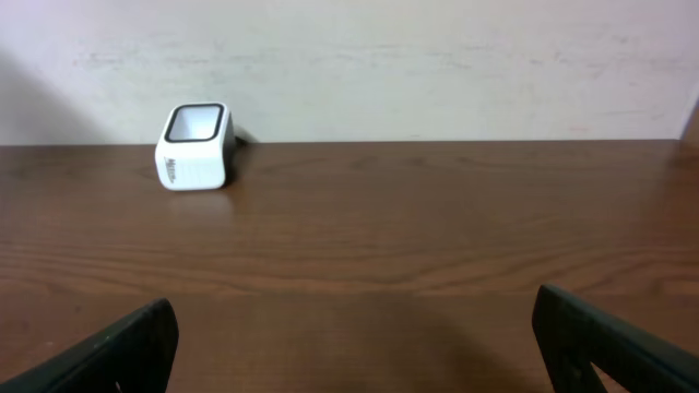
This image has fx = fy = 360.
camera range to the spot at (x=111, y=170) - 21.3 inches.
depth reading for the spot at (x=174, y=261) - 14.2 inches.
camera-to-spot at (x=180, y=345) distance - 10.8 inches.
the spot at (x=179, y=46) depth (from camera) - 21.3 inches.
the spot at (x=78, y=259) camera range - 14.4 inches.
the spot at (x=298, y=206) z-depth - 17.4 inches.
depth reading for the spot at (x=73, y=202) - 18.3 inches.
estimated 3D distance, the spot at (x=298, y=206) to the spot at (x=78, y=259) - 9.4 inches.
